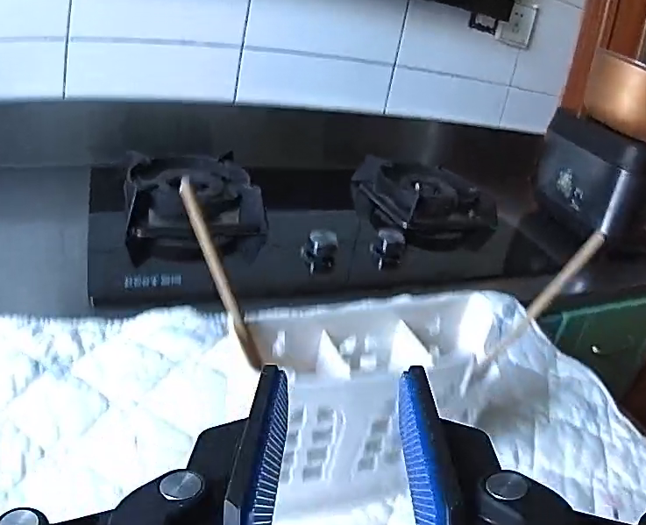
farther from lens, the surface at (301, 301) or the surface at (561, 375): surface at (301, 301)
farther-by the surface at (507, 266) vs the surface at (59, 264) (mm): 212
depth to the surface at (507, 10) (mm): 1028
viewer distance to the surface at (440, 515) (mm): 72
